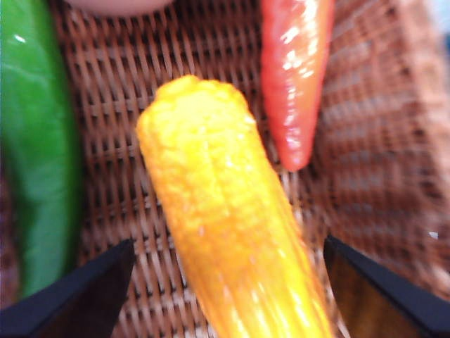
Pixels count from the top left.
(1) Which of the corn or the green pepper at (x=41, y=149) would come nearer the other if slid rightward in the camera's view?
Solution: the green pepper
(2) To widen the gap between the green pepper at (x=41, y=149) and the corn by nudging only the corn, which side of the corn do you touch, left or right, in the camera's view?
Solution: left
(3) If x were measured rightward from the left edge, which of the brown wicker basket at (x=373, y=188) and the image centre would have the higher x, the centre or the object?
Solution: the object
(4) To centre the brown wicker basket at (x=373, y=188), which direction would be productive to pan, left or right?
Solution: right
(5) Starting a slow downward pan at the top of the picture, which would a viewer see before the other: the corn or the green pepper at (x=41, y=149)?
Solution: the green pepper
